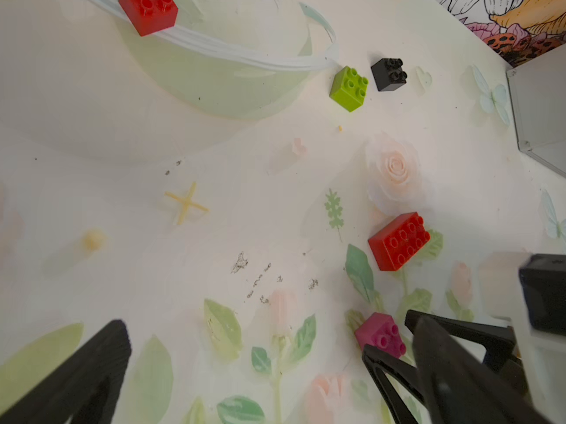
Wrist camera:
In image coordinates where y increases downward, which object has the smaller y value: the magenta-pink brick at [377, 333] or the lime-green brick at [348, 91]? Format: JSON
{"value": "the lime-green brick"}
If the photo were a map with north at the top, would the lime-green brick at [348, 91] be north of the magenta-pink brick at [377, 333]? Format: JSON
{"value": "yes"}
